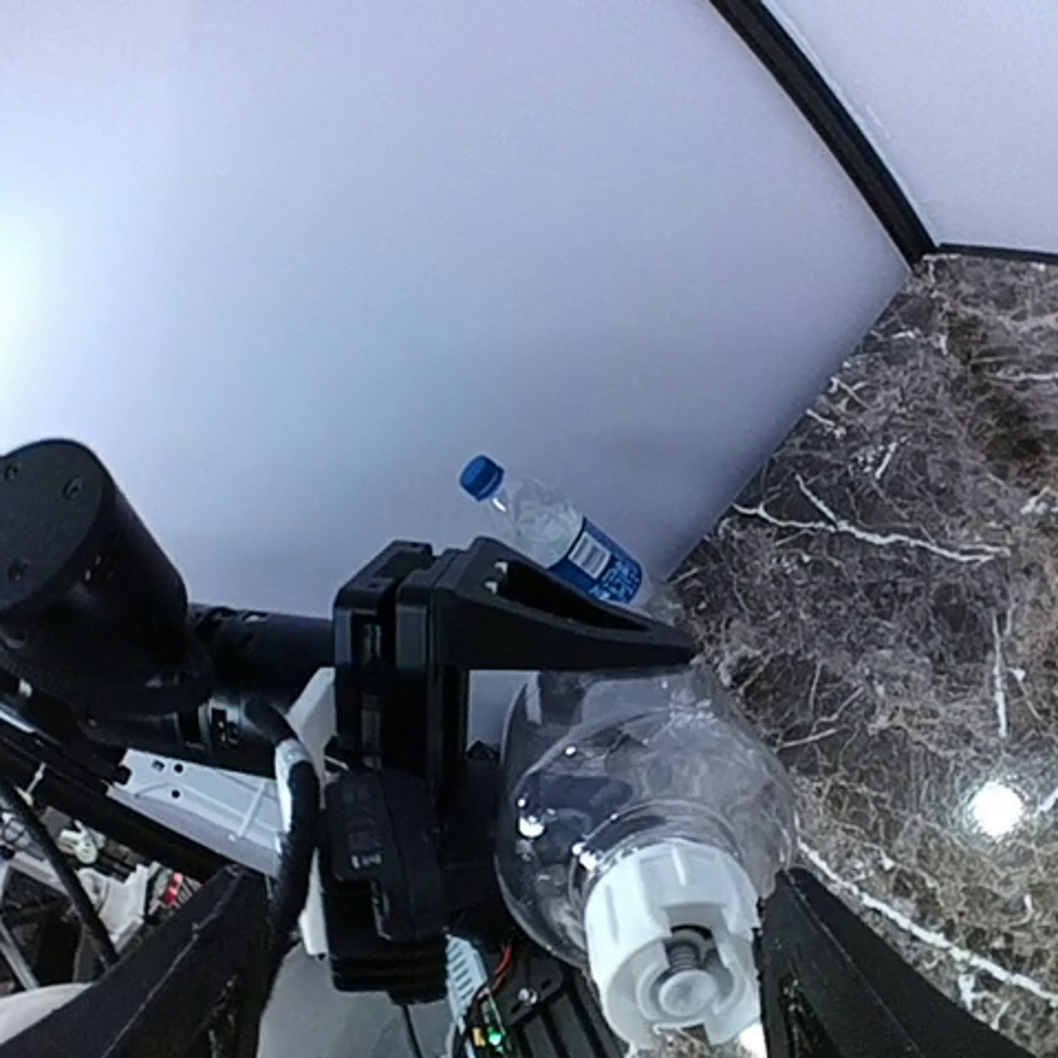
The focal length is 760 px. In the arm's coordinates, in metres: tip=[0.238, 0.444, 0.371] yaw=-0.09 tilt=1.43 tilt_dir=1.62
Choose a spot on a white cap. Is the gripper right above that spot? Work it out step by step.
White cap: at (673, 913)
Going straight down, the gripper lands at: (640, 959)
Offset right in the picture: about 0.004 m
Offset up in the picture: about 0.008 m
Picture right, in the arm's axes = (cos(yaw), sin(yaw)) = (cos(-0.09), sin(-0.09)) = (0.996, -0.090)
Picture up, in the arm's axes = (-sin(yaw), cos(yaw)) = (0.090, 0.996)
Move = offset right * picture right + offset up * picture up = 0.004 * (0.996, -0.090) + 0.008 * (0.090, 0.996) = (0.005, 0.008) m
New position = tip + move = (0.238, 0.444) + (0.005, 0.008) = (0.243, 0.452) m
Length of the move = sqrt(0.005^2 + 0.008^2) = 0.009 m
Lined up (within 0.02 m)? 0.009 < 0.02, so yes
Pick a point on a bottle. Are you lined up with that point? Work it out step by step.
Bottle: at (649, 821)
Going straight down, the gripper lands at: (640, 959)
Offset right in the picture: about -0.004 m
Offset up in the picture: about 0.035 m
Picture right, in the arm's axes = (cos(yaw), sin(yaw)) = (cos(-0.09), sin(-0.09)) = (0.996, -0.090)
Picture up, in the arm's axes = (-sin(yaw), cos(yaw)) = (0.090, 0.996)
Move = offset right * picture right + offset up * picture up = -0.004 * (0.996, -0.090) + 0.035 * (0.090, 0.996) = (-0.001, 0.035) m
New position = tip + move = (0.238, 0.444) + (-0.001, 0.035) = (0.237, 0.479) m
Length of the move = sqrt((-0.001)^2 + 0.035^2) = 0.035 m
Lined up (within 0.02 m)? 0.035 >= 0.02, so no
